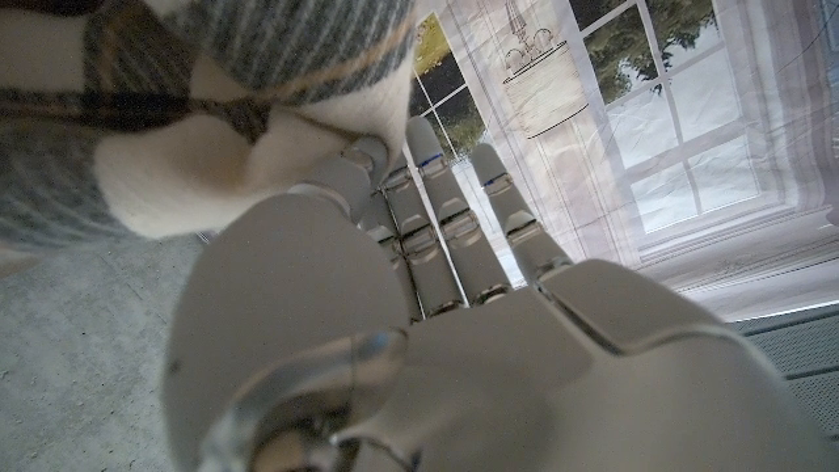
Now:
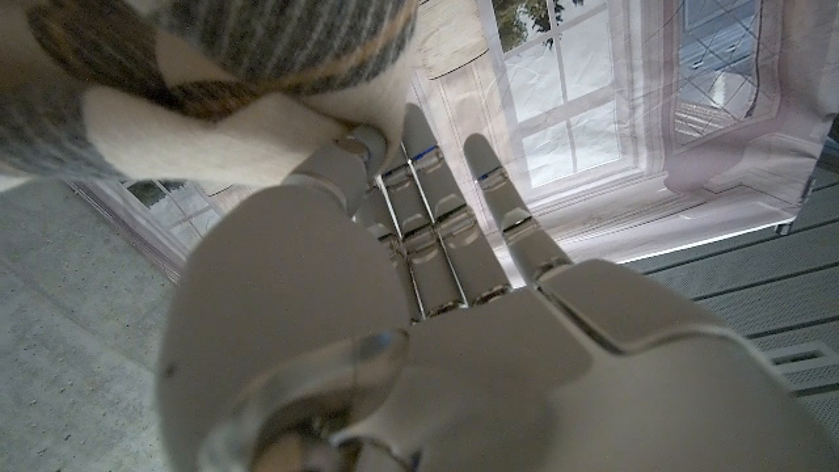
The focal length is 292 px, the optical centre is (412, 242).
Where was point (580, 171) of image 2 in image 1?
[706, 212]
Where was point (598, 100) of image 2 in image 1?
[723, 136]
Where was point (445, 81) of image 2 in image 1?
[542, 139]
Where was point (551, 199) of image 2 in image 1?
[669, 245]
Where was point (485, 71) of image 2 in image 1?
[586, 124]
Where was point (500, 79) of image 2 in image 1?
[602, 129]
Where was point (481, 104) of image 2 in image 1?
[582, 155]
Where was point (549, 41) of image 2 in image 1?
[658, 87]
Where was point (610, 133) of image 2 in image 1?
[742, 169]
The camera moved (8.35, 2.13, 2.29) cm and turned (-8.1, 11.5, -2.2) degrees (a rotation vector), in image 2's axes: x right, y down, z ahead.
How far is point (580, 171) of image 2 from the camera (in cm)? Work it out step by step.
In image 1: (706, 212)
Lens distortion: small
Corrected for the turn = (706, 212) rotated by (8.1, -11.5, 2.2) degrees = (612, 186)
Parallax in x = 612 - 580 = 32 px
Pixels from centre = 612 - 412 = 200 px
Depth = (focal length * move right - pixels from centre * move ahead) / parallax = (292 * 8.35 - 200 * 2.29) / 32 = (2438.2 - 458) / 32 = 1980.2 / 32 = 61.9 cm
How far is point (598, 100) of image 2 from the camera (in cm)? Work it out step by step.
In image 1: (723, 136)
Lens distortion: small, but non-square pixels can throw off triangulation
Estimated depth ≈ 54.4 cm
